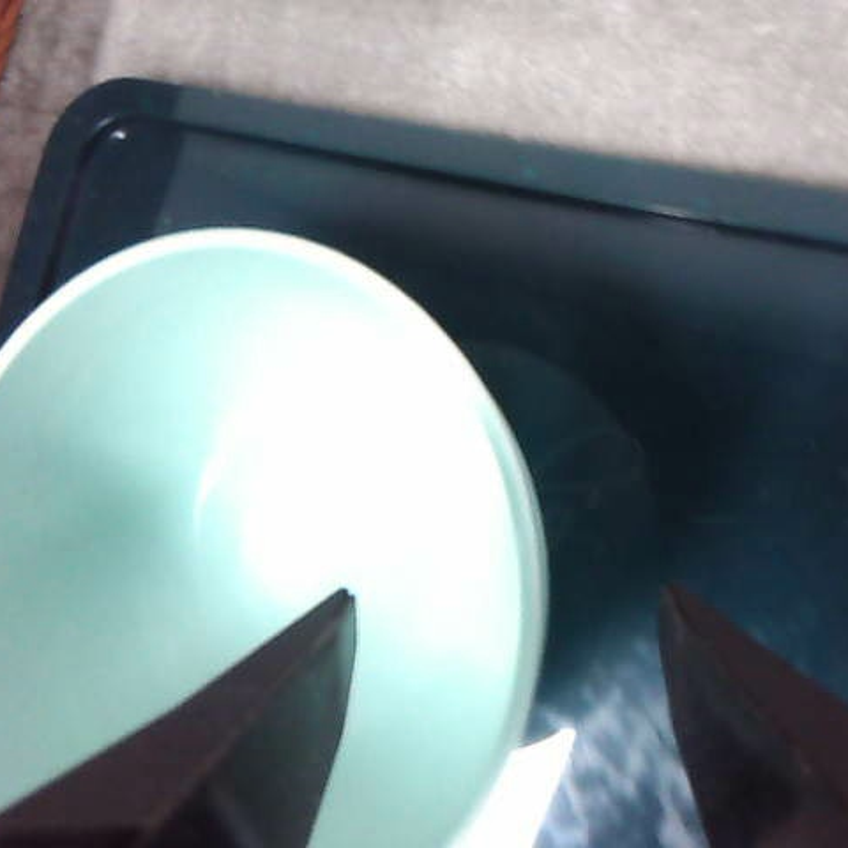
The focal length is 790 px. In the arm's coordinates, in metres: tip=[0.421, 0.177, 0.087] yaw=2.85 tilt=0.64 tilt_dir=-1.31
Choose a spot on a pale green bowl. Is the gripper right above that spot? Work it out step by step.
Pale green bowl: at (228, 431)
Where the gripper would land: (509, 613)
Gap right in the image ~ -0.082 m
Gap up in the image ~ 0.036 m
Image right, in the arm's axes = (cos(yaw), sin(yaw)) = (cos(2.85), sin(2.85)) = (-0.958, 0.287)
Image up, in the arm's axes = (-sin(yaw), cos(yaw)) = (-0.287, -0.958)
Move = gap right * image right + gap up * image up = -0.082 * (-0.958, 0.287) + 0.036 * (-0.287, -0.958) = (0.068, -0.058) m
Target = tip + move = (0.421, 0.177) + (0.068, -0.058) = (0.489, 0.119) m
Length of the move = sqrt(0.068**2 + (-0.058)**2) = 0.089 m
Lined up (within 0.02 m)? 0.089 >= 0.02, so no
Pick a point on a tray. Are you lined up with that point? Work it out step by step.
Tray: at (774, 393)
Where the gripper would land: (509, 613)
Gap right in the image ~ 0.039 m
Gap up in the image ~ 0.041 m
Image right, in the arm's axes = (cos(yaw), sin(yaw)) = (cos(2.85), sin(2.85)) = (-0.958, 0.287)
Image up, in the arm's axes = (-sin(yaw), cos(yaw)) = (-0.287, -0.958)
Move = gap right * image right + gap up * image up = 0.039 * (-0.958, 0.287) + 0.041 * (-0.287, -0.958) = (-0.049, -0.028) m
Target = tip + move = (0.421, 0.177) + (-0.049, -0.028) = (0.372, 0.149) m
Length of the move = sqrt((-0.049)**2 + (-0.028)**2) = 0.056 m
Lined up (within 0.02 m)? 0.056 >= 0.02, so no
